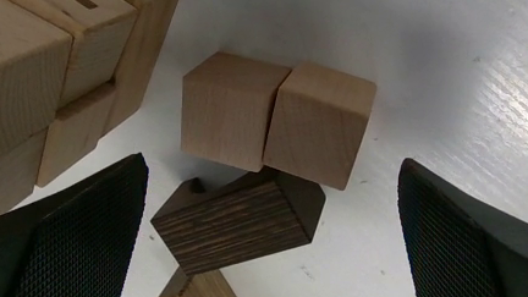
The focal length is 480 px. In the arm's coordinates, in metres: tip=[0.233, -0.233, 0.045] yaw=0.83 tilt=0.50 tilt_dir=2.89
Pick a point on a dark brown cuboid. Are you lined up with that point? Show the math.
Dark brown cuboid: pixel (264, 214)
Spot straight below the gripper: (281, 146)
Gap right in the image ≈ -0.006 m
Gap up in the image ≈ -0.029 m
Image right, in the arm's axes = (cos(yaw), sin(yaw)) = (cos(0.83), sin(0.83)) = (0.675, 0.738)
Image up, in the arm's axes = (-sin(yaw), cos(yaw)) = (-0.738, 0.675)
Move = gap right × image right + gap up × image up = -0.006 × (0.675, 0.738) + (-0.029) × (-0.738, 0.675) = (0.017, -0.024) m
Goal = tip + move = (0.233, -0.233) + (0.017, -0.024) = (0.250, -0.257) m
Distance to move = √(0.017² + (-0.024)²) = 0.029 m
Lined up (within 0.02 m)? 0.029 ≥ 0.02, so no
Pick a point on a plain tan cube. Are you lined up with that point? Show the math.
Plain tan cube: pixel (230, 92)
Spot straight below the gripper: (281, 146)
Gap right in the image ≈ -0.018 m
Gap up in the image ≈ 0.018 m
Image right, in the arm's axes = (cos(yaw), sin(yaw)) = (cos(0.83), sin(0.83)) = (0.675, 0.738)
Image up, in the arm's axes = (-sin(yaw), cos(yaw)) = (-0.738, 0.675)
Move = gap right × image right + gap up × image up = -0.018 × (0.675, 0.738) + 0.018 × (-0.738, 0.675) = (-0.025, -0.001) m
Goal = tip + move = (0.233, -0.233) + (-0.025, -0.001) = (0.208, -0.234) m
Distance to move = √((-0.025)² + (-0.001)²) = 0.025 m
Lined up (within 0.02 m)? 0.025 ≥ 0.02, so no
